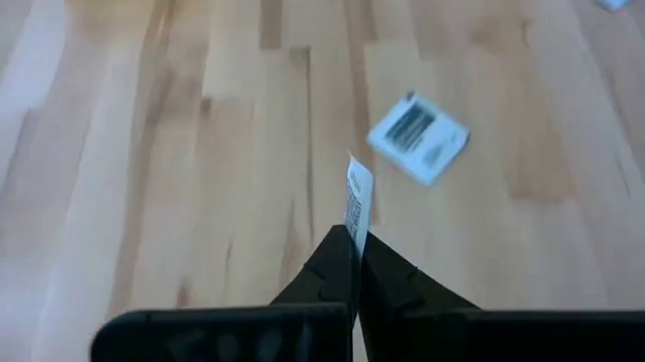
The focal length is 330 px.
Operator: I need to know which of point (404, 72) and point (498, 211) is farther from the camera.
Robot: point (404, 72)
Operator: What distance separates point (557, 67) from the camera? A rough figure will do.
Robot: 25cm
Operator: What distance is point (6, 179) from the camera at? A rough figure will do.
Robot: 24cm
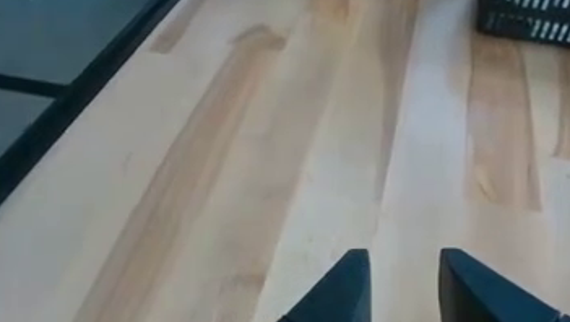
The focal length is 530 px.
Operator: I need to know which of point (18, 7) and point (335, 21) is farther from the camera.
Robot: point (18, 7)
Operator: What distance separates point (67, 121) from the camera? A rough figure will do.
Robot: 33cm
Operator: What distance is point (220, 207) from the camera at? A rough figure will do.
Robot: 28cm
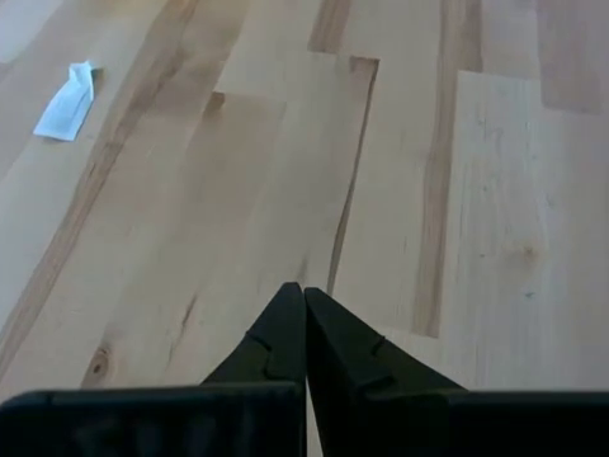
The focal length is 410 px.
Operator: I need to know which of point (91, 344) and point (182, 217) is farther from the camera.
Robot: point (182, 217)
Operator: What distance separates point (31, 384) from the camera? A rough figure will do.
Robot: 15cm
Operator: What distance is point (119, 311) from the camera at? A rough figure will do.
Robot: 17cm
